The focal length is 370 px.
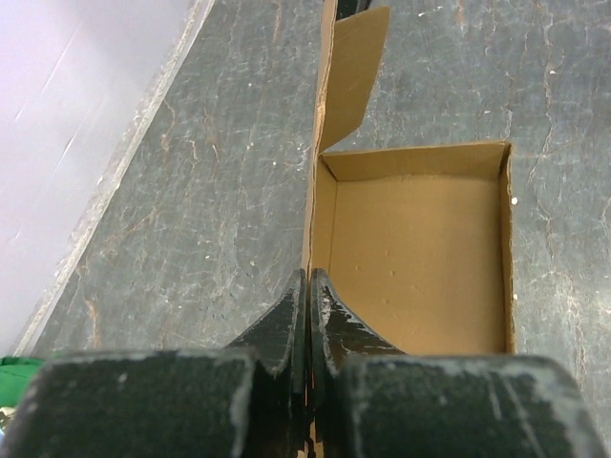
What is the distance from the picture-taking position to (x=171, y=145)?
0.580 meters

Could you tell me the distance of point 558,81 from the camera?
40.1 centimetres

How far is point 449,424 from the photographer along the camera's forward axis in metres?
0.030

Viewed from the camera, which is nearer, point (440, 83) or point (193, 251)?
point (440, 83)

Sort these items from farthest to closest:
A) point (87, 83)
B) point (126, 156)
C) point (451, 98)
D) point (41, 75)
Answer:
point (126, 156), point (87, 83), point (41, 75), point (451, 98)

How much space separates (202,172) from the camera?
0.539 m

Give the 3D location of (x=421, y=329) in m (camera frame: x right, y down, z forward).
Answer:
(0.108, 0.099, 0.364)

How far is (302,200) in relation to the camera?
0.466m

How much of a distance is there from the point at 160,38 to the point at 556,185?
0.608 m

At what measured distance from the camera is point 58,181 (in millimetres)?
523

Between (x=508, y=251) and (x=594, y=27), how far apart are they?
278mm

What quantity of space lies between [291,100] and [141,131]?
10.40 inches

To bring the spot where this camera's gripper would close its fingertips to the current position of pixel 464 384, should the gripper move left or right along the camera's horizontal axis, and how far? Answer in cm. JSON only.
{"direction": "right", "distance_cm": 1.6}

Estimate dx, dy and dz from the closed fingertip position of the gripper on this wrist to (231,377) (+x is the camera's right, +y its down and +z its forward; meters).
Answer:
(-0.005, -0.006, -0.116)

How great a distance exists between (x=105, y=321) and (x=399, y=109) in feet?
1.595

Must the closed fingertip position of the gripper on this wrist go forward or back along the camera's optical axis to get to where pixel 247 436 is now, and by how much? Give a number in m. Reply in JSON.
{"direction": "back", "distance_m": 0.113}

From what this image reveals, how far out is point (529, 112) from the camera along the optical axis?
0.402 m

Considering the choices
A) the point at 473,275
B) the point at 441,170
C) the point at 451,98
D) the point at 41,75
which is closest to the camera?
the point at 473,275

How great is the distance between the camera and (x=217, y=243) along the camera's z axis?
0.490 meters

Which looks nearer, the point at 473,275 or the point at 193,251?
the point at 473,275

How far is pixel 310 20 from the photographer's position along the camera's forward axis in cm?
56.1

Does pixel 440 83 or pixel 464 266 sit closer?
pixel 464 266

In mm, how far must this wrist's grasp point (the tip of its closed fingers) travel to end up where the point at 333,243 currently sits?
270

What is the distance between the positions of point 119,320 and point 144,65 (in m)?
0.396

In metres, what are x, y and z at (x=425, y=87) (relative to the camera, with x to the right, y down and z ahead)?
(0.140, -0.174, 0.456)

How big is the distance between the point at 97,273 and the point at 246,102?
0.337 meters

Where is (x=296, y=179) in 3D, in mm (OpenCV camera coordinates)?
(-19, -62, 479)
